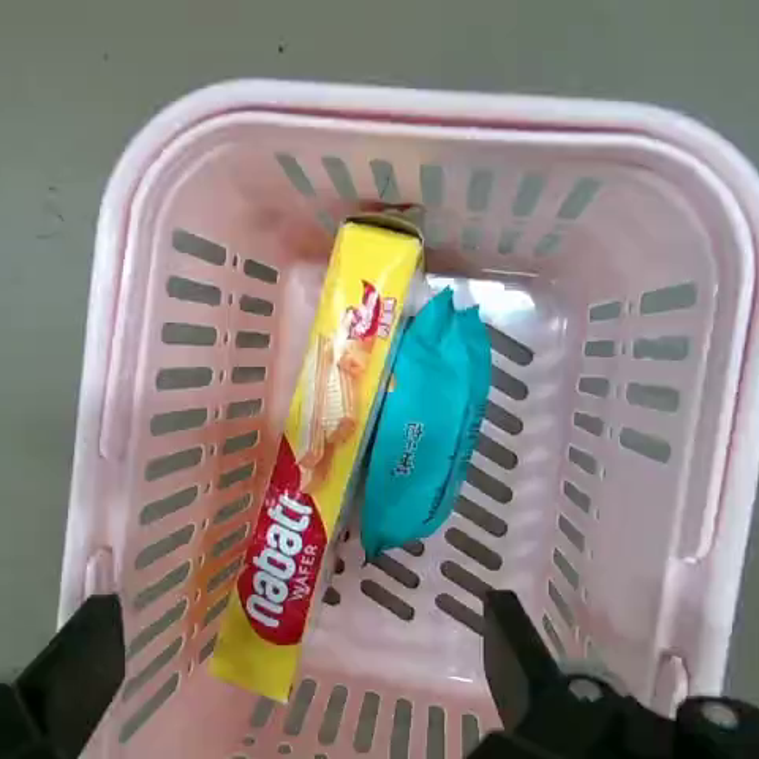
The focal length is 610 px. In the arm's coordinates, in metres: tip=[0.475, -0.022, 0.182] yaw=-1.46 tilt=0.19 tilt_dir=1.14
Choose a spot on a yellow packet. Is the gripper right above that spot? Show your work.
Yellow packet: at (313, 460)
Spot straight below the gripper: (370, 493)
Error right in the image ≈ -0.016 m
Error up in the image ≈ 0.022 m
Image right, in the arm's axes = (cos(yaw), sin(yaw)) = (cos(-1.46), sin(-1.46)) = (0.111, -0.994)
Image up, in the arm's axes = (-sin(yaw), cos(yaw)) = (0.994, 0.111)
Move = error right · image right + error up · image up = -0.016 · (0.111, -0.994) + 0.022 · (0.994, 0.111) = (0.020, 0.018) m
Goal = tip + move = (0.475, -0.022) + (0.020, 0.018) = (0.495, -0.004) m
Distance to move = √(0.020² + 0.018²) = 0.027 m
Lined up (within 0.02 m)? 0.027 ≥ 0.02, so no
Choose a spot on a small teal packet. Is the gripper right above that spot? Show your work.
Small teal packet: at (422, 419)
Spot straight below the gripper: (370, 493)
Error right in the image ≈ 0.024 m
Error up in the image ≈ 0.035 m
Image right, in the arm's axes = (cos(yaw), sin(yaw)) = (cos(-1.46), sin(-1.46)) = (0.111, -0.994)
Image up, in the arm's axes = (-sin(yaw), cos(yaw)) = (0.994, 0.111)
Move = error right · image right + error up · image up = 0.024 · (0.111, -0.994) + 0.035 · (0.994, 0.111) = (0.037, -0.020) m
Goal = tip + move = (0.475, -0.022) + (0.037, -0.020) = (0.512, -0.042) m
Distance to move = √(0.037² + (-0.020)²) = 0.042 m
Lined up (within 0.02 m)? 0.042 ≥ 0.02, so no
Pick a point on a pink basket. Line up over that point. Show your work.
Pink basket: at (151, 364)
Spot straight below the gripper: (370, 493)
Error right in the image ≈ -0.065 m
Error up in the image ≈ 0.061 m
Image right, in the arm's axes = (cos(yaw), sin(yaw)) = (cos(-1.46), sin(-1.46)) = (0.111, -0.994)
Image up, in the arm's axes = (-sin(yaw), cos(yaw)) = (0.994, 0.111)
Move = error right · image right + error up · image up = -0.065 · (0.111, -0.994) + 0.061 · (0.994, 0.111) = (0.053, 0.071) m
Goal = tip + move = (0.475, -0.022) + (0.053, 0.071) = (0.528, 0.049) m
Distance to move = √(0.053² + 0.071²) = 0.089 m
Lined up to begin with (within 0.02 m)? 0.089 ≥ 0.02, so no
